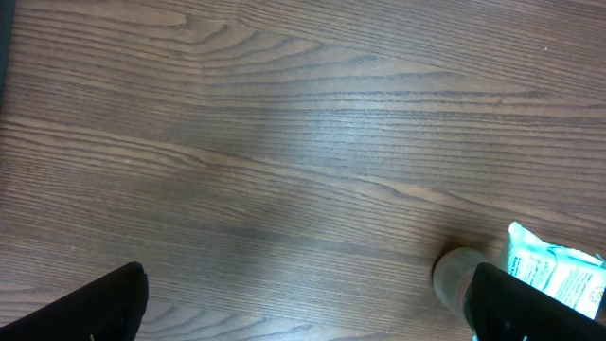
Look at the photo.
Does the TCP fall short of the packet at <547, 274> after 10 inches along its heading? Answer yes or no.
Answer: No.
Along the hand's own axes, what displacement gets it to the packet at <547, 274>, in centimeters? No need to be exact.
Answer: right by 25, down by 16 and forward by 17
